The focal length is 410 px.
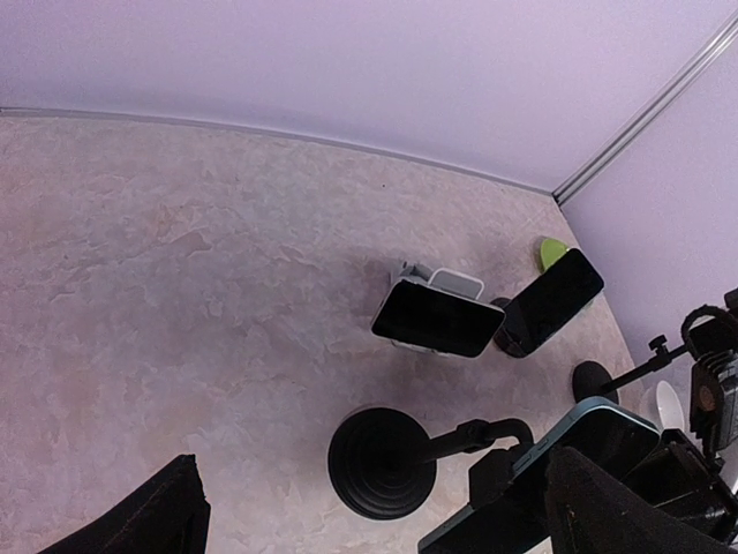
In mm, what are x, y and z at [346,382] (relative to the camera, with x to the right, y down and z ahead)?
(-24, 105, 400)

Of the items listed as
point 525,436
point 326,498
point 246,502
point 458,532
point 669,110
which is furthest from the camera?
point 669,110

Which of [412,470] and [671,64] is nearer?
[412,470]

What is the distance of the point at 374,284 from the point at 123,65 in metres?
0.428

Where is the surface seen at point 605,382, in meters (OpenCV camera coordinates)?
(0.388, 0.172, 0.580)

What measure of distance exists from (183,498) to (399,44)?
56.1 centimetres

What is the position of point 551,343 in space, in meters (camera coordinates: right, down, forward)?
(0.284, 0.102, 0.590)

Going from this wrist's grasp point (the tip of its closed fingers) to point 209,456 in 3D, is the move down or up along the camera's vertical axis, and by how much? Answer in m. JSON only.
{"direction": "down", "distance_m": 0.099}

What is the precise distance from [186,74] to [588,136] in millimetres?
776

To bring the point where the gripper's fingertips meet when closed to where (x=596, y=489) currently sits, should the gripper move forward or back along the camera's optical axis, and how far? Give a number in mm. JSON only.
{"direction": "back", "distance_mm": 26}

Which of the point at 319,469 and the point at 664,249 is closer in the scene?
the point at 319,469

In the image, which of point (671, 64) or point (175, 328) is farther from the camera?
point (671, 64)

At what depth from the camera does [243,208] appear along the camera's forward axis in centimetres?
45.4

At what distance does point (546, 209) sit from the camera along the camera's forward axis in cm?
82.5

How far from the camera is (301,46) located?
465 millimetres

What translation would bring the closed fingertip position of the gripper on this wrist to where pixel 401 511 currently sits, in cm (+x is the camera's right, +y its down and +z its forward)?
(2.9, 17.1, 24.8)

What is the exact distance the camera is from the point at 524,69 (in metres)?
0.573

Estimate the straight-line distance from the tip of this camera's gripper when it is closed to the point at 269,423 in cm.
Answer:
27.5

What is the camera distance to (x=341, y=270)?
474 millimetres

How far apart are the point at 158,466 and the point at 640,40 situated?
0.917 metres

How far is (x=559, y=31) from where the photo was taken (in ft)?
1.671

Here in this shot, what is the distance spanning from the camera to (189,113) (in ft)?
1.652

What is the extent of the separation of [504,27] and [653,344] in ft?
1.657

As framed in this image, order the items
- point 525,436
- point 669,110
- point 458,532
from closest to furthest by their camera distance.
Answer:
point 458,532 < point 525,436 < point 669,110

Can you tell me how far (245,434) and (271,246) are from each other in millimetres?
208

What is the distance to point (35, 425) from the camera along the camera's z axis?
238mm

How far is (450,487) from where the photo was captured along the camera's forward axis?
1.264 feet
